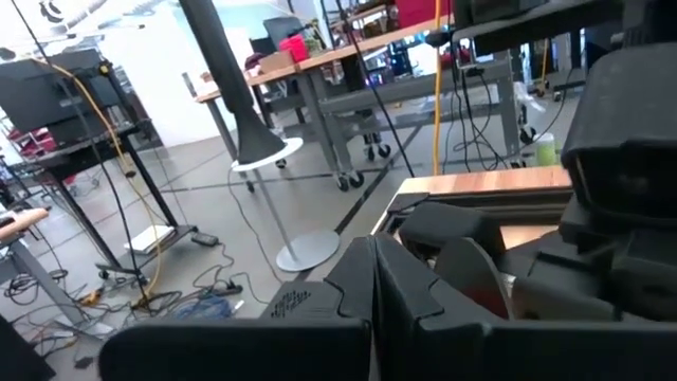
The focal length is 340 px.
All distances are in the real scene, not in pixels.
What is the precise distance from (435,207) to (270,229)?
2.37m

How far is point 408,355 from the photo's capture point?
0.07m

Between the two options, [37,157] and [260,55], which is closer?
[37,157]

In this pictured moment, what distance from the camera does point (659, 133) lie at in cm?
8.7

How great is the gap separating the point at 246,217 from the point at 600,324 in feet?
9.33

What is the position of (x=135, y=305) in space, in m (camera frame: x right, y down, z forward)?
(-1.218, 0.661, 2.013)

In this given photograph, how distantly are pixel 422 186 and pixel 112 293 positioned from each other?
7.922ft

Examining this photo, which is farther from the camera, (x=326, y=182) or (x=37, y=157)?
(x=326, y=182)

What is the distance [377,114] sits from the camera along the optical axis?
2.67 metres

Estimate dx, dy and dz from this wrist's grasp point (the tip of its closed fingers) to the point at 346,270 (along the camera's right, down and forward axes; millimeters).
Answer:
(-9, -2, -33)

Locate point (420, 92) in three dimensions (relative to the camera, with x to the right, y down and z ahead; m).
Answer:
(0.470, -0.600, 2.027)

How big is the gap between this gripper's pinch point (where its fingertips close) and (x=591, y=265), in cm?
7.5

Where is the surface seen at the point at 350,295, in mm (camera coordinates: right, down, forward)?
(2, 20, 66)

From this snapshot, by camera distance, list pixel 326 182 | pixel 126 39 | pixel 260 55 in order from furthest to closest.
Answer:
pixel 126 39 → pixel 326 182 → pixel 260 55

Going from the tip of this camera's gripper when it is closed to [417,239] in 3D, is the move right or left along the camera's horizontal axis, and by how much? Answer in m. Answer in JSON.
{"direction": "right", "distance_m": 0.024}

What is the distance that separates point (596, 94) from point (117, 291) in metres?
2.76

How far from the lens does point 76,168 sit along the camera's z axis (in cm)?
210.2

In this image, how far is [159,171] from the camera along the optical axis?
4600 millimetres

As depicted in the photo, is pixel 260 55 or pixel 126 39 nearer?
pixel 260 55

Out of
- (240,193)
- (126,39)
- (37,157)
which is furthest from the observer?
(126,39)

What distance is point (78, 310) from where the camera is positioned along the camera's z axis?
6.536 ft

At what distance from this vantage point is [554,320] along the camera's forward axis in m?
0.11

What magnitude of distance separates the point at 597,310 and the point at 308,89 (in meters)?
2.42

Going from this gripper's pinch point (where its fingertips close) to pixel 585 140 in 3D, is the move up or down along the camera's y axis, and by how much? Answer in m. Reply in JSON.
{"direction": "up", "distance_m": 0.035}

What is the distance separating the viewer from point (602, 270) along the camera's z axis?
0.373ft

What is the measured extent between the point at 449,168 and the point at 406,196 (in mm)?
1811

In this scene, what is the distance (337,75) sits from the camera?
2780 millimetres
